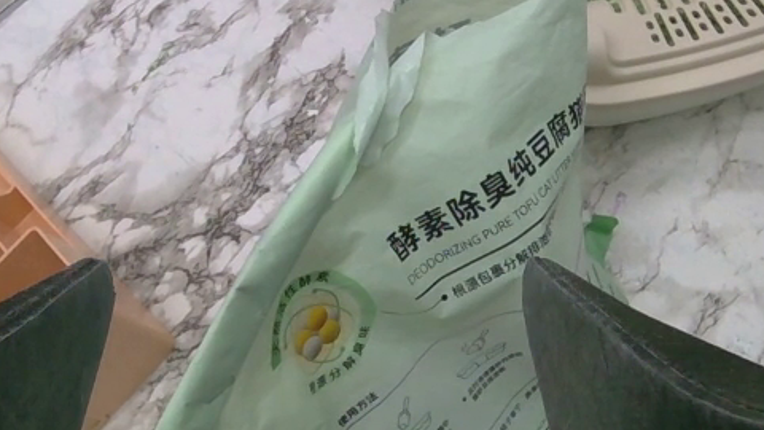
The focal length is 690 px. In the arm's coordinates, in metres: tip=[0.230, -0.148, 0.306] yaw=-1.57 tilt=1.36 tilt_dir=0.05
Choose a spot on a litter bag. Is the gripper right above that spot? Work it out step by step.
Litter bag: at (354, 416)
Going straight down, the gripper lands at: (408, 397)
Offset right in the image ≈ -0.021 m
Offset up in the image ≈ -0.007 m
Image right, in the arm's axes = (cos(yaw), sin(yaw)) = (cos(-1.57), sin(-1.57)) = (0.001, -1.000)
Image up, in the arm's axes = (-sin(yaw), cos(yaw)) = (1.000, 0.001)
Move = offset right * image right + offset up * image up = -0.021 * (0.001, -1.000) + (-0.007) * (1.000, 0.001) = (-0.007, 0.021) m
Goal = tip + move = (0.230, -0.148) + (-0.007, 0.021) = (0.223, -0.127) m
Length of the move = sqrt((-0.007)^2 + 0.021^2) = 0.022 m
Lined up (within 0.02 m)? 0.022 >= 0.02, so no
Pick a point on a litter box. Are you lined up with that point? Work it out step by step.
Litter box: at (701, 35)
Going straight down, the gripper lands at: (408, 397)
Offset right in the image ≈ 0.162 m
Offset up in the image ≈ 0.191 m
Image right, in the arm's axes = (cos(yaw), sin(yaw)) = (cos(-1.57), sin(-1.57)) = (0.001, -1.000)
Image up, in the arm's axes = (-sin(yaw), cos(yaw)) = (1.000, 0.001)
Move = offset right * image right + offset up * image up = 0.162 * (0.001, -1.000) + 0.191 * (1.000, 0.001) = (0.191, -0.162) m
Goal = tip + move = (0.230, -0.148) + (0.191, -0.162) = (0.421, -0.310) m
Length of the move = sqrt(0.191^2 + (-0.162)^2) = 0.250 m
Lined up (within 0.02 m)? 0.250 >= 0.02, so no
